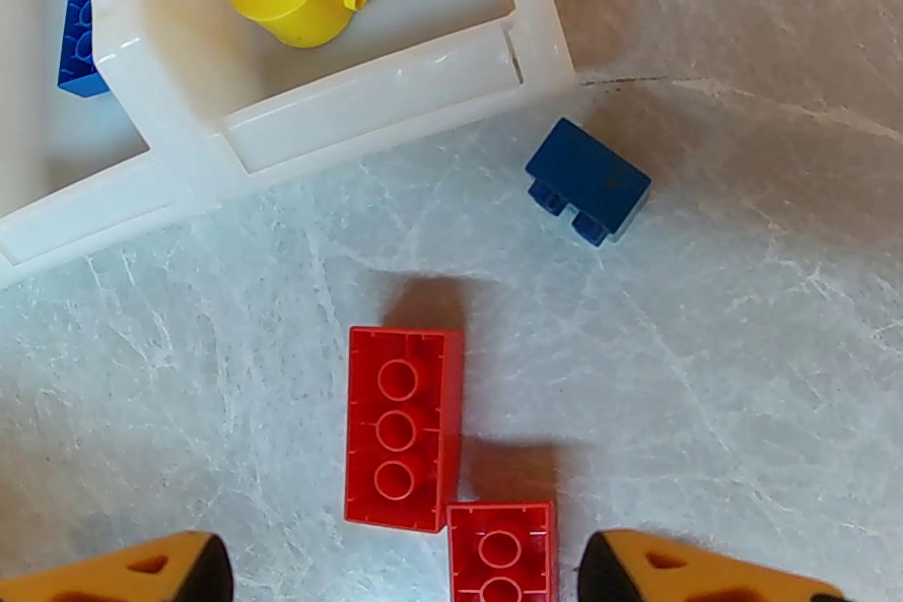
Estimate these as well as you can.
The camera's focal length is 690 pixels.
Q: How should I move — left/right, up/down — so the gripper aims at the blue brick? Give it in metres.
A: right 0.053 m and up 0.004 m
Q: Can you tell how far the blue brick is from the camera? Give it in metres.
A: approximately 0.185 m
